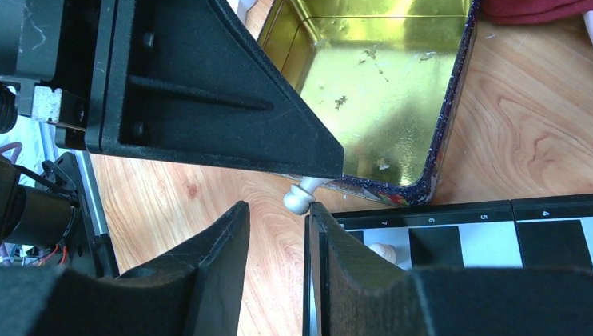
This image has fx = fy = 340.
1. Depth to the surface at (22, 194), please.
~0.354 meters
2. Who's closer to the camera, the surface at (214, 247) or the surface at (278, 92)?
The surface at (214, 247)
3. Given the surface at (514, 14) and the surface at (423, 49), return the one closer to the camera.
The surface at (514, 14)
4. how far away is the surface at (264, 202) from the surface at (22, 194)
~0.262 meters
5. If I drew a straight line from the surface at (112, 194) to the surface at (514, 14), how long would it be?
~0.432 meters
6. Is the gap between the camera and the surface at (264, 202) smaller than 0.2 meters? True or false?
False
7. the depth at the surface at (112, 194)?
~0.403 meters
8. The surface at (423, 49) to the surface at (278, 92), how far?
~0.214 meters
